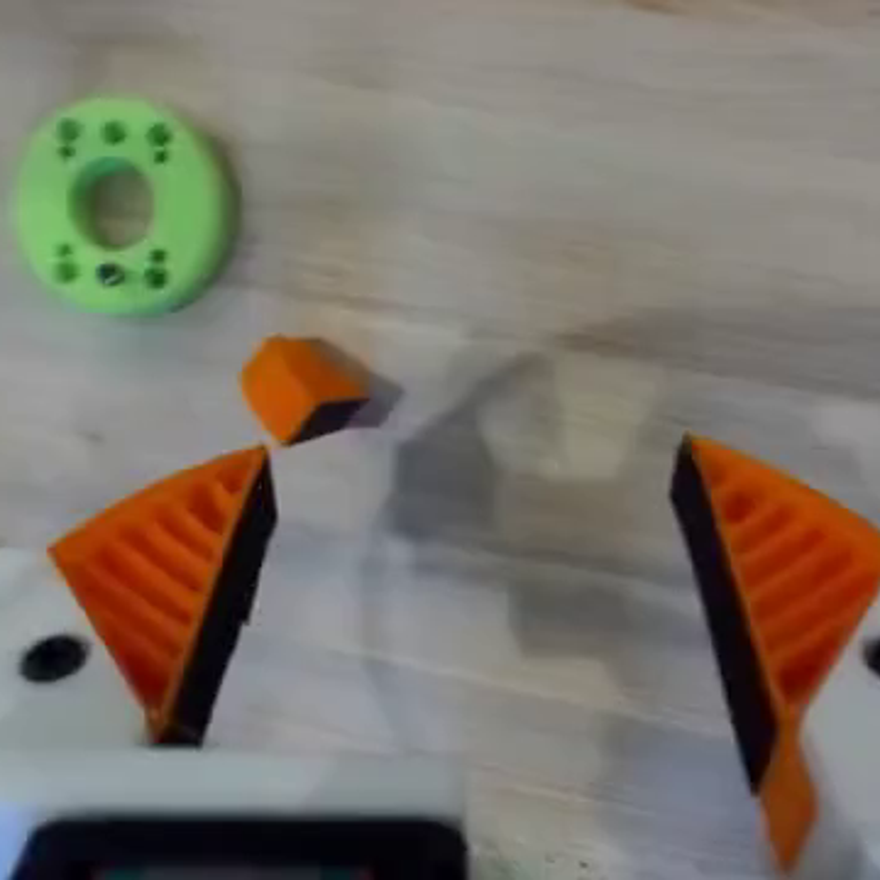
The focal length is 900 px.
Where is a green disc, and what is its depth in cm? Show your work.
Location: (108, 135)
Endpoints: (123, 99), (123, 314)
Size in the image = 314 - 99 = 215 px
Actual size ≈ 8.6 cm
Depth = focal length * actual size / size in the image = 900 * 8.6 / 215 = 36.0 cm
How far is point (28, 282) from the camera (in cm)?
38.9
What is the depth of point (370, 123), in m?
0.37
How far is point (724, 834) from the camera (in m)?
0.37
